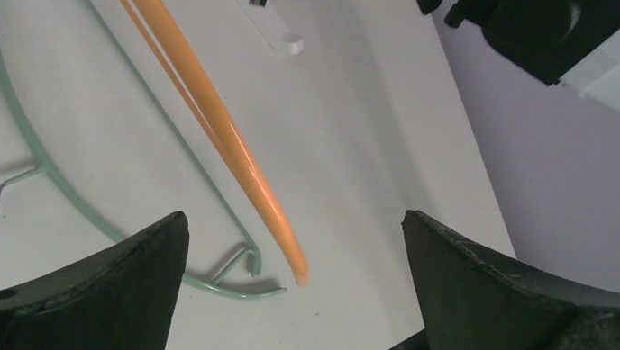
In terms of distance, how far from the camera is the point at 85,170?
1.027 ft

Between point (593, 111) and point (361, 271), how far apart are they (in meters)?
0.541

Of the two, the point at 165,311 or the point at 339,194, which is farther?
the point at 339,194

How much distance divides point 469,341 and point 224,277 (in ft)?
0.979

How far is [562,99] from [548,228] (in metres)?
0.247

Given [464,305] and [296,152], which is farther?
[296,152]

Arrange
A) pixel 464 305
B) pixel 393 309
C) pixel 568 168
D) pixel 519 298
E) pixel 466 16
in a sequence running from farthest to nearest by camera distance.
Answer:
pixel 568 168 > pixel 393 309 > pixel 466 16 > pixel 464 305 > pixel 519 298

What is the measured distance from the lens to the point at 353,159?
1.744 feet

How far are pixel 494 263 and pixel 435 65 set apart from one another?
0.761m

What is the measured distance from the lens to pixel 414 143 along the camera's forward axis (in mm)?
644

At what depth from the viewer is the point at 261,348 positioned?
1.197 ft

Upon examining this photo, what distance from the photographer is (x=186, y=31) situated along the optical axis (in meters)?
0.419

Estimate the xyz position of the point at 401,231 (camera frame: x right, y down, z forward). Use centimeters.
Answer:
(12.9, 8.0, 55.0)

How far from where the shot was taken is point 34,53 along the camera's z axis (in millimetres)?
314

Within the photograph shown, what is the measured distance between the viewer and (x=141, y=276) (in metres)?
0.103

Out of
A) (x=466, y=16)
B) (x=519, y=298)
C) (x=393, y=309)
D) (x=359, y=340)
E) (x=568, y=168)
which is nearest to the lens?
(x=519, y=298)

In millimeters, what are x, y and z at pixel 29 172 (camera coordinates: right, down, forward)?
(-212, -2, 284)

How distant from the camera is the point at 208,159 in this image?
389 mm

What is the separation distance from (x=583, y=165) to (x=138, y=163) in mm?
744

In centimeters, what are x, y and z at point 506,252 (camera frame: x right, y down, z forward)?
(36.6, 14.5, 73.0)

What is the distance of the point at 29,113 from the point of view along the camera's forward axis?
29.9cm

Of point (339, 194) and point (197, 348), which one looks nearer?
point (197, 348)

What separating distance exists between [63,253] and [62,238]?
0.036ft
